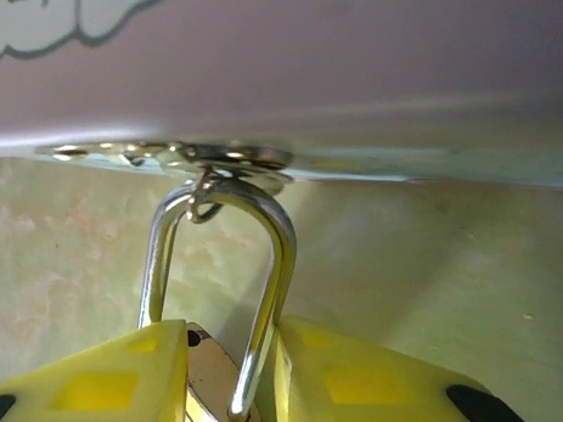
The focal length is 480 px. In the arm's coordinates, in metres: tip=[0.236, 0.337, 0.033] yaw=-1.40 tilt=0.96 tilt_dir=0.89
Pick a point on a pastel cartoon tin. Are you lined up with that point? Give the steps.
Pastel cartoon tin: at (315, 17)
Spot straight below the gripper: (294, 325)
Error right in the picture: about 0.053 m
Error up in the picture: about 0.030 m
Picture right, in the arm's axes = (cos(yaw), sin(yaw)) = (cos(-1.40), sin(-1.40)) = (0.170, -0.985)
Picture up, in the arm's axes = (-sin(yaw), cos(yaw)) = (0.985, 0.170)
Move = error right * picture right + error up * picture up = 0.053 * (0.170, -0.985) + 0.030 * (0.985, 0.170) = (0.039, -0.047) m
New position = tip + move = (0.236, 0.337) + (0.039, -0.047) = (0.275, 0.290) m
Distance to move = sqrt(0.039^2 + (-0.047)^2) = 0.061 m
Lined up (within 0.02 m)? 0.061 >= 0.02, so no
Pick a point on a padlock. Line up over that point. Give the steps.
Padlock: at (213, 376)
Spot straight below the gripper: (294, 325)
Error right in the picture: about -0.016 m
Error up in the picture: about -0.011 m
Picture right, in the arm's axes = (cos(yaw), sin(yaw)) = (cos(-1.40), sin(-1.40)) = (0.170, -0.985)
Picture up, in the arm's axes = (-sin(yaw), cos(yaw)) = (0.985, 0.170)
Move = error right * picture right + error up * picture up = -0.016 * (0.170, -0.985) + (-0.011) * (0.985, 0.170) = (-0.014, 0.014) m
New position = tip + move = (0.236, 0.337) + (-0.014, 0.014) = (0.222, 0.351) m
Distance to move = sqrt((-0.014)^2 + 0.014^2) = 0.01980 m
Lined up already (within 0.02 m)? 0.01980 < 0.02, so yes
